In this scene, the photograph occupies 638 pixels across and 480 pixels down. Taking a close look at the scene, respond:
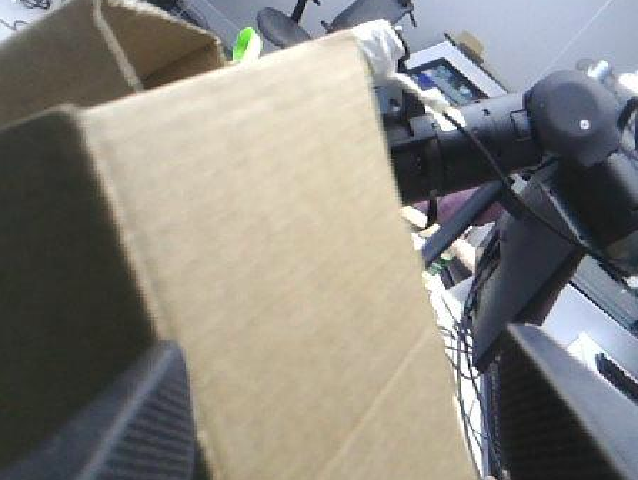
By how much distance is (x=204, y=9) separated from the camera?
12.761ft

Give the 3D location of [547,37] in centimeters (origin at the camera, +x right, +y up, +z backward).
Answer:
(118.4, 105.0, -359.7)

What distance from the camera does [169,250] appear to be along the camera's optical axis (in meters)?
0.126

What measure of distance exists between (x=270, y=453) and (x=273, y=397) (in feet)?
0.034

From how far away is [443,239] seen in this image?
125.7 cm

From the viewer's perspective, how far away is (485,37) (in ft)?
12.031

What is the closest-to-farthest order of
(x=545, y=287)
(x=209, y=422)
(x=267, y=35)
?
(x=209, y=422) < (x=545, y=287) < (x=267, y=35)

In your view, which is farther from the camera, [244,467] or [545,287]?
[545,287]

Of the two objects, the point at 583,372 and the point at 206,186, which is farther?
the point at 206,186

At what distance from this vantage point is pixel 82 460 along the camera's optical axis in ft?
0.275

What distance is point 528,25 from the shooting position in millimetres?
3595

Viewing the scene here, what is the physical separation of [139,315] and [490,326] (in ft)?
3.425

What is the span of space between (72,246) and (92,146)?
0.060ft

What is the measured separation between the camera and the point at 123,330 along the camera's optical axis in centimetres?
12.3

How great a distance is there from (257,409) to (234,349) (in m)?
0.013

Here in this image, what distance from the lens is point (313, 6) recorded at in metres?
3.777

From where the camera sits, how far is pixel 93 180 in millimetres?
117

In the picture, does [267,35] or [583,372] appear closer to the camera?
[583,372]

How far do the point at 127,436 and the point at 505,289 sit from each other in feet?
3.496

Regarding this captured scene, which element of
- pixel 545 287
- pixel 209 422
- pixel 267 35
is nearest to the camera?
pixel 209 422

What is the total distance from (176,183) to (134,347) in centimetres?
3.0

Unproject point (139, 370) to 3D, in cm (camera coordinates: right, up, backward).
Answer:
(-2.6, -1.9, -10.6)

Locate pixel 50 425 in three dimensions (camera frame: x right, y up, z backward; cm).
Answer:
(-4.9, -3.4, -13.4)
